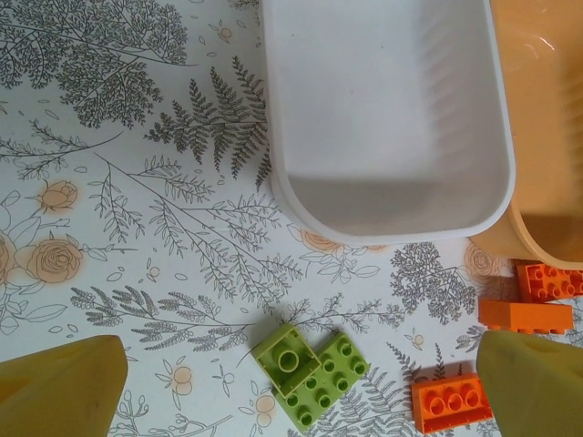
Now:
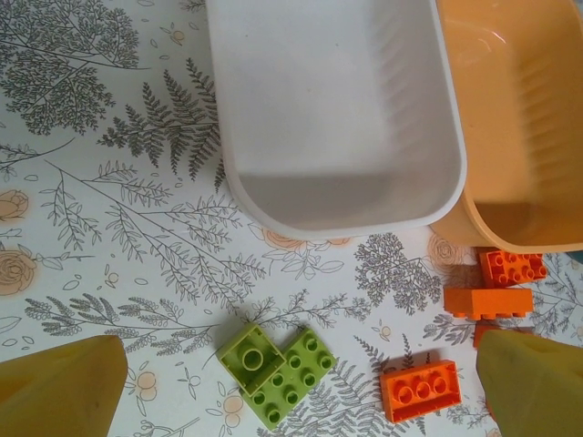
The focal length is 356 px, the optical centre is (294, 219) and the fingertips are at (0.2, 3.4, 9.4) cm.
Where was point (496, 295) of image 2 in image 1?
[534, 310]
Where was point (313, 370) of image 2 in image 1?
[346, 374]
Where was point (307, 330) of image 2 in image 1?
[341, 334]
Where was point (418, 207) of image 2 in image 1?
[458, 217]
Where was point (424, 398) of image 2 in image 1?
[456, 410]
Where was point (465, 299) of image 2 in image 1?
[501, 312]
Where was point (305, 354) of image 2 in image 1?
[339, 359]
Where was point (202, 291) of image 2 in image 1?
[239, 290]
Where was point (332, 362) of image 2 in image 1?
[365, 368]
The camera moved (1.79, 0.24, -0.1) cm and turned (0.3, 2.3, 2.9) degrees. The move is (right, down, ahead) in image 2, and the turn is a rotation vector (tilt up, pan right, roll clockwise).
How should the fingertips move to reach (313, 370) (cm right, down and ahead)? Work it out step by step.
Match in image 1: (346, 374)
Lens distortion: small
With the camera's turn undone = (346, 374) rotated by (-0.3, -2.3, -2.9) degrees = (339, 373)
Shift in x = 339 - 313 = 26 px
Pixels from centre = 339 - 294 = 45 px
Depth = (focal length * move right - pixels from centre * move ahead) / shift = (356 * 1.79 - 45 * (-0.1)) / 26 = (637.24 - (-4.5)) / 26 = 641.74 / 26 = 24.7 cm
Right of the camera = (x - centre x) * depth / focal length = (313 - 294) * 24.7 / 356 = 1.3 cm
Down from the camera = (y - centre y) * depth / focal length = (370 - 219) * 24.7 / 356 = 10.5 cm
From the fingertips = (right, down, depth) - fingertips = (1.3, 10.5, 24.7) - (0.2, 3.4, 9.4) = (1.1, 7.1, 15.3) cm
Between the fingers? no
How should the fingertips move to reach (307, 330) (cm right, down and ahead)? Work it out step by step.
Match in image 1: (341, 334)
Lens distortion: small
With the camera's turn undone = (341, 334) rotated by (-0.3, -2.3, -2.9) degrees = (332, 333)
Shift in x = 332 - 307 = 25 px
Pixels from centre = 332 - 294 = 38 px
Depth = (focal length * move right - pixels from centre * move ahead) / shift = (356 * 1.79 - 38 * (-0.1)) / 25 = (637.24 - (-3.8)) / 25 = 641.04 / 25 = 25.6 cm
Right of the camera = (x - centre x) * depth / focal length = (307 - 294) * 25.6 / 356 = 0.9 cm
Down from the camera = (y - centre y) * depth / focal length = (330 - 219) * 25.6 / 356 = 8.0 cm
From the fingertips = (right, down, depth) - fingertips = (0.9, 8.0, 25.6) - (0.2, 3.4, 9.4) = (0.7, 4.6, 16.2) cm
Between the fingers? no
